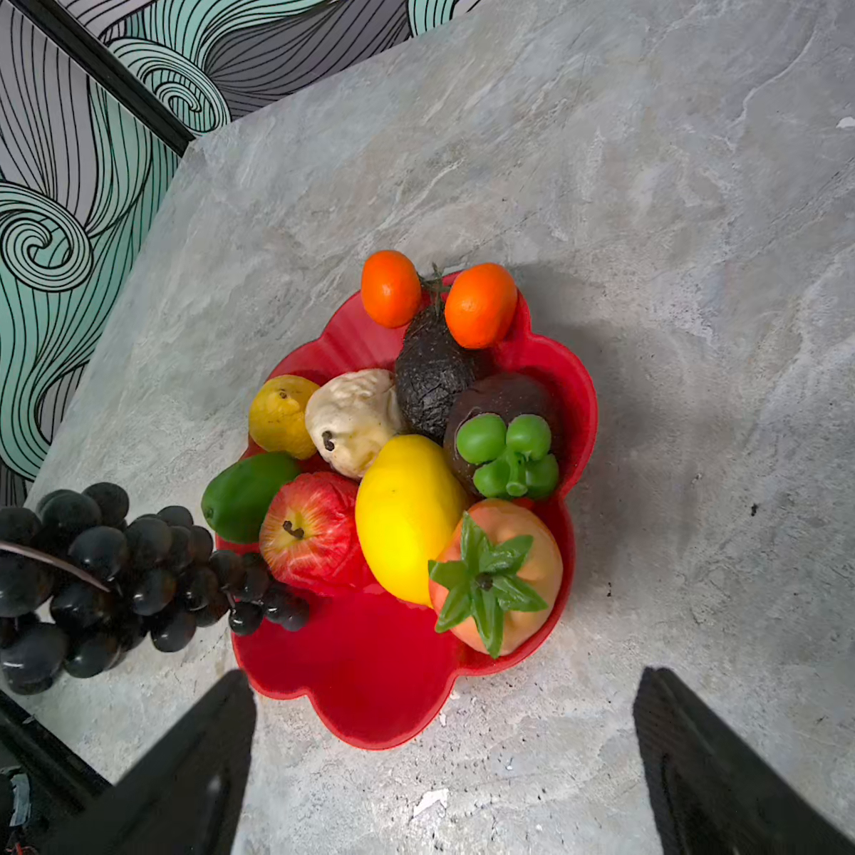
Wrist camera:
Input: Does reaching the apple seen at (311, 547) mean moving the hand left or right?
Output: left
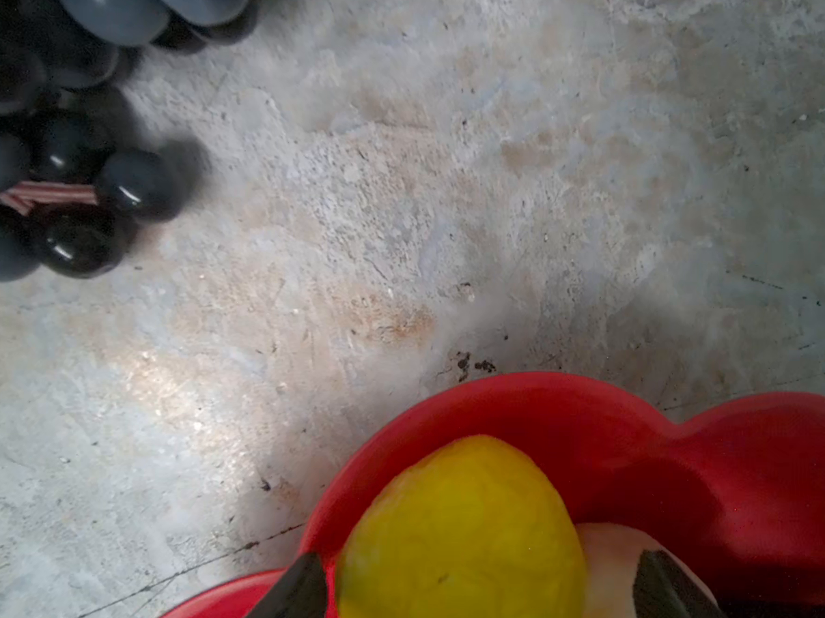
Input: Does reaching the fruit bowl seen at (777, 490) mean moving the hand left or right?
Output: right
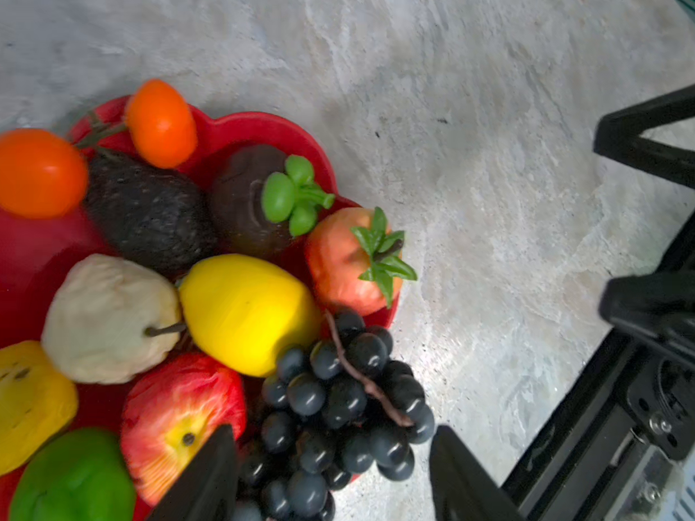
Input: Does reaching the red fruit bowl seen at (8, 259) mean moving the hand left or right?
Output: left
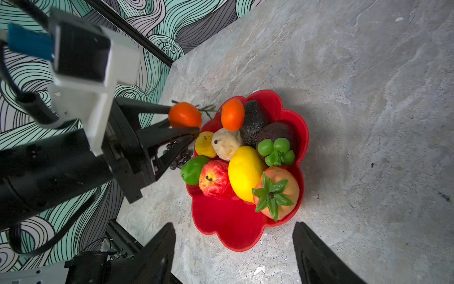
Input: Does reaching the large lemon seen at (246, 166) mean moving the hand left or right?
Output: right
